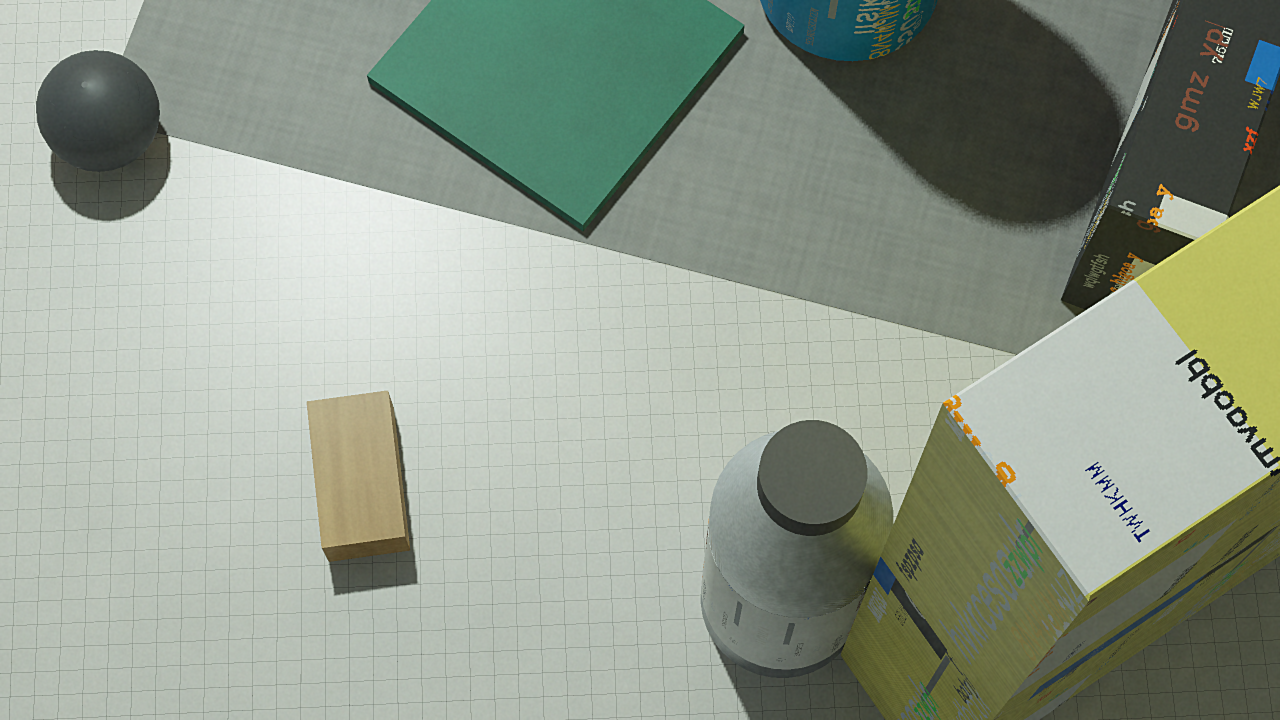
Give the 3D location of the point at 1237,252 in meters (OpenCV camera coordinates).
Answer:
(0.136, -0.025, 0.532)

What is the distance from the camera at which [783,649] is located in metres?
0.737

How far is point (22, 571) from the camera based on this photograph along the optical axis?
31.19 inches

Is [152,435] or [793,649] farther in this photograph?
[152,435]

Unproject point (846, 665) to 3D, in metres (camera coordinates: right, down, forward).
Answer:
(0.069, 0.103, 0.782)

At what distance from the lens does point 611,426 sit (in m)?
0.809

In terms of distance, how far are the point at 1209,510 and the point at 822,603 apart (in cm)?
18.6

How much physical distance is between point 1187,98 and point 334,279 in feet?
0.985

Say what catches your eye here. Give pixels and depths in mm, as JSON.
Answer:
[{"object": "bottle", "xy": [792, 548], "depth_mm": 660}, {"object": "block", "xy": [357, 476], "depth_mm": 783}]

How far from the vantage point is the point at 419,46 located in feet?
2.785

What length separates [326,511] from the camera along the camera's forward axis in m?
0.779

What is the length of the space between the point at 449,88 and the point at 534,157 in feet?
0.136

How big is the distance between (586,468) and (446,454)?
1.92 inches

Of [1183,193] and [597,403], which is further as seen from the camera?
[597,403]

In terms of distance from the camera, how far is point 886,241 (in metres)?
0.831

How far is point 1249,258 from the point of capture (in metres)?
0.531

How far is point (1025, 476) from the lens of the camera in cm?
51.4
